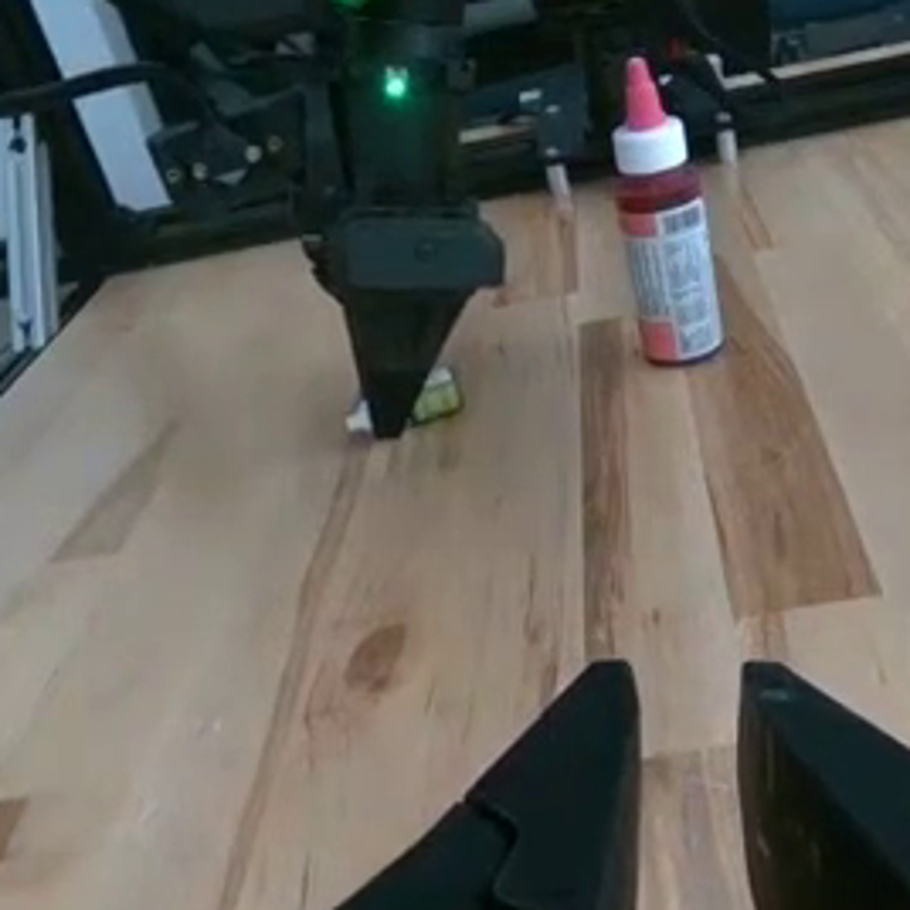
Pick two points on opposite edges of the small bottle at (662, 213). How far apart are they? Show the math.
Physical span ≈ 12.1 cm
Edges: (636, 58), (687, 363)
Apparent span = sqrt((687 - 636)^2 + (363 - 58)^2) = 309 px
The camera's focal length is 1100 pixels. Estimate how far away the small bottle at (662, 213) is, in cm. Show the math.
Distance from the camera = focal length * physical span / apparent span = 1100 * 12.1 / 309 = 43.1 cm
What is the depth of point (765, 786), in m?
0.089
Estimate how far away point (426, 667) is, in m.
0.332
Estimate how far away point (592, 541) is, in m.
0.370
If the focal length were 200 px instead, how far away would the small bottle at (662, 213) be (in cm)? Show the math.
Distance from the camera = focal length * physical span / apparent span = 200 * 12.1 / 309 = 7.8 cm
